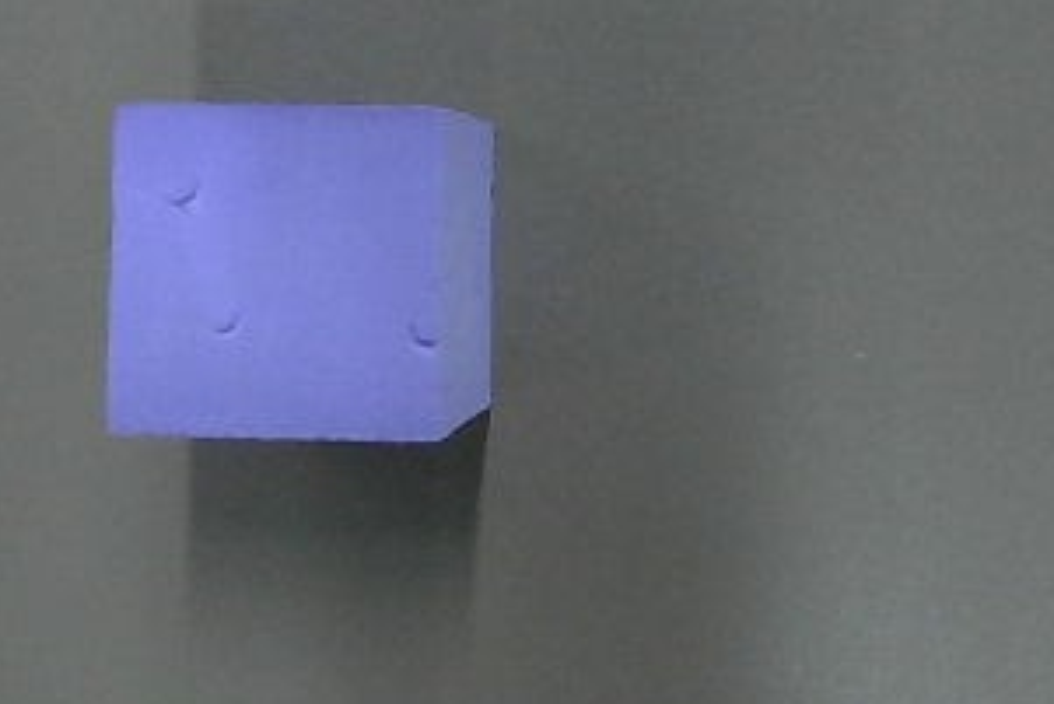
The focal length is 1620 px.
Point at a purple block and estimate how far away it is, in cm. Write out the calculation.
Position in the image: (302, 285)
Endpoints: (297, 435), (303, 106)
Size in the image = sqrt((303 - 297)**2 + (435 - 106)**2) = 329 px
True size ~ 5.9 cm
Depth = focal length * true size / size in the image = 1620 * 5.9 / 329 = 29.1 cm
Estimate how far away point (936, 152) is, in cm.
34.0
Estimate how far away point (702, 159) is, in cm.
34.4
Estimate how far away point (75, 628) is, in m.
0.35
